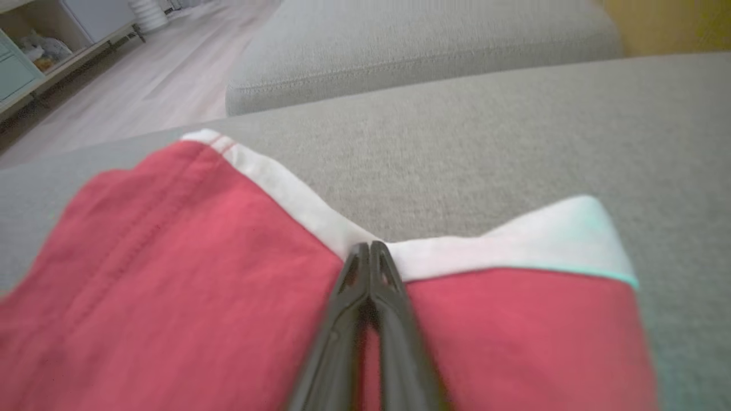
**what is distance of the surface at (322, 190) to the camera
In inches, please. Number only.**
5.6

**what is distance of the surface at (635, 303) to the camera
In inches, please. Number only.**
3.2

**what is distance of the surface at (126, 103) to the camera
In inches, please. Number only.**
55.1

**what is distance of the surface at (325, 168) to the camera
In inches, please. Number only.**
6.1

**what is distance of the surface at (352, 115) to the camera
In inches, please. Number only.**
7.8

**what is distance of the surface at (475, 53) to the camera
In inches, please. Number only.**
12.9

